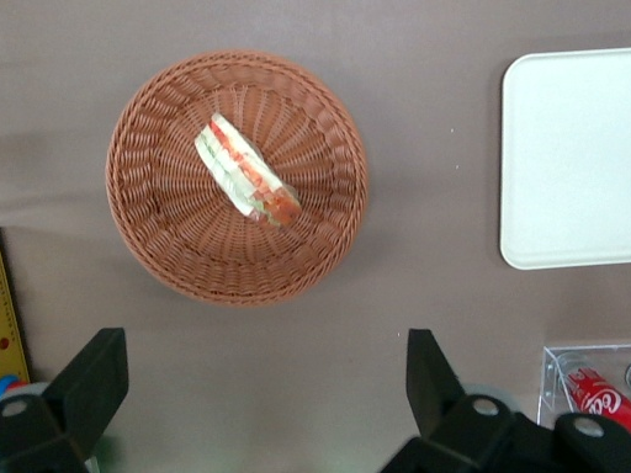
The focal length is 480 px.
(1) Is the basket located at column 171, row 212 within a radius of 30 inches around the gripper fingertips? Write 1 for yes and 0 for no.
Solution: 1
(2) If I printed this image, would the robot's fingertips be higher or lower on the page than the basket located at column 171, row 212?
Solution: lower
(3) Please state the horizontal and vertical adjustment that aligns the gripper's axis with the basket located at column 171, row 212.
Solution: left: 5.9 inches / down: 2.1 inches
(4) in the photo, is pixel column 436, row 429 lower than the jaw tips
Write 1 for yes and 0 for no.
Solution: 1
